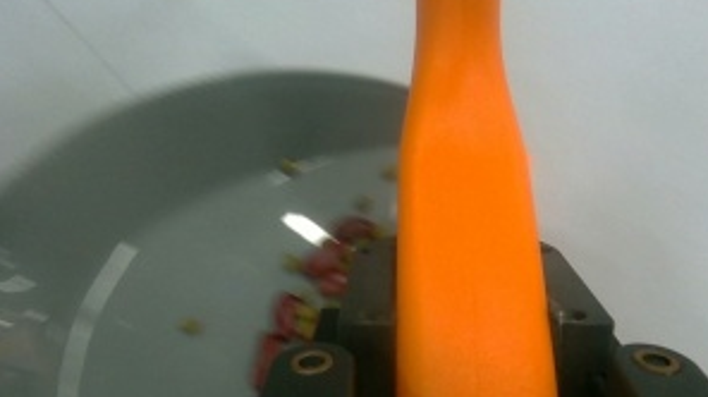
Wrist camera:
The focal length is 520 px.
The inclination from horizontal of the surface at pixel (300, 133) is 77°.
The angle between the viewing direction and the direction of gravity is 36°.
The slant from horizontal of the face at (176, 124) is 68°.
